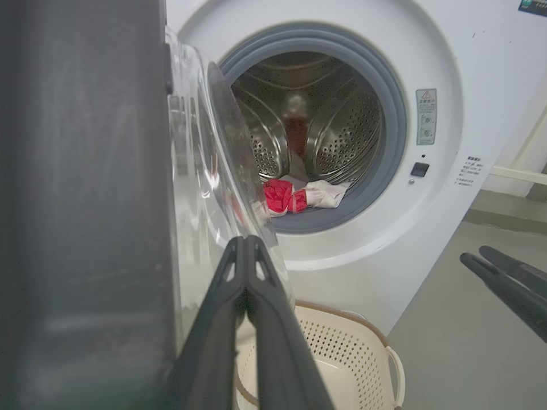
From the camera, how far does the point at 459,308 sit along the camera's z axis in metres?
0.851

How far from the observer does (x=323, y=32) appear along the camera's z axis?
36.3 cm

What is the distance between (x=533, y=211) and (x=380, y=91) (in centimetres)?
143.1

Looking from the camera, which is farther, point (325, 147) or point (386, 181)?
point (325, 147)

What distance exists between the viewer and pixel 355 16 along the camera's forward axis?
35.0 centimetres

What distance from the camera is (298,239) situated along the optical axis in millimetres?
556

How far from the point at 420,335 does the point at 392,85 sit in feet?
2.148

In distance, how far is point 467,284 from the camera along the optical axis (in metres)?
0.949

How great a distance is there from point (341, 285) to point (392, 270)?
0.332 ft

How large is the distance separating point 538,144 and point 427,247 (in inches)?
48.97

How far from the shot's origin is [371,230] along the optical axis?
0.528 metres

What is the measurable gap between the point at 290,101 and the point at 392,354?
62.3 centimetres

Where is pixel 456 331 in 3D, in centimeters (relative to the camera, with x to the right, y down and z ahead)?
(48.9, 34.1, 78.0)

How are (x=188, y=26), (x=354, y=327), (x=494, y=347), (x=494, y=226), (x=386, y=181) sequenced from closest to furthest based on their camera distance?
1. (x=188, y=26)
2. (x=386, y=181)
3. (x=354, y=327)
4. (x=494, y=347)
5. (x=494, y=226)

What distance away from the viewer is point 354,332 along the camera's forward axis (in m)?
0.609

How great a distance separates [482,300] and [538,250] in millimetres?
525

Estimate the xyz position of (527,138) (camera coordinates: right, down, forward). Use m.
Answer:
(1.133, -0.297, 1.285)

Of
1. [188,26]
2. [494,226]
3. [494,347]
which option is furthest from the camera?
[494,226]

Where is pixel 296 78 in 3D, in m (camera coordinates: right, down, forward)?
(0.058, -0.324, 0.707)

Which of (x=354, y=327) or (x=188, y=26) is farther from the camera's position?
(x=354, y=327)

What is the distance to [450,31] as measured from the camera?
34.2 centimetres

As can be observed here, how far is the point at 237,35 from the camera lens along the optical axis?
0.368 metres

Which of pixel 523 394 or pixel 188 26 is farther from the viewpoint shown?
pixel 523 394
